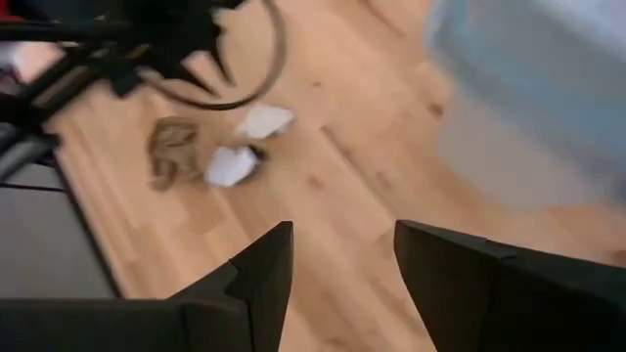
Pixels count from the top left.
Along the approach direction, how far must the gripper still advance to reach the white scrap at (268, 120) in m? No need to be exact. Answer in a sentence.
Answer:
Along the gripper's pointing direction, the white scrap at (268, 120) lies ahead of the fingertips by 0.35 m.
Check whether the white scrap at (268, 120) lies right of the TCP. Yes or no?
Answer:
no
